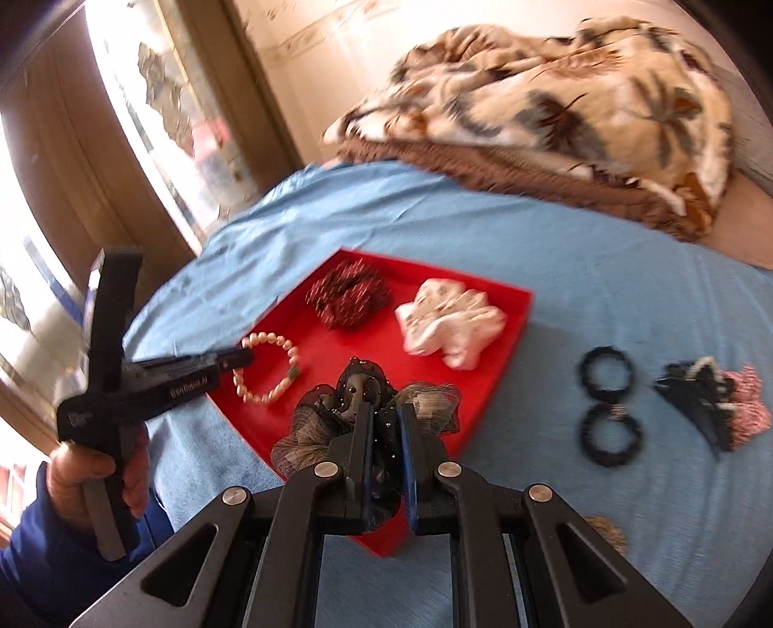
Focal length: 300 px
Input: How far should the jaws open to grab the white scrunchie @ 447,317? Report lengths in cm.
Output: Best guess: 8.5 cm.
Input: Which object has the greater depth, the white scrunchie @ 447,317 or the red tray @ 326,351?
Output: the red tray
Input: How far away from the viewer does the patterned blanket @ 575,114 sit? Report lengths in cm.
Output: That's 26.1 cm.
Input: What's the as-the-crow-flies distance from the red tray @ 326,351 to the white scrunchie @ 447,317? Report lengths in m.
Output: I get 0.126 m.
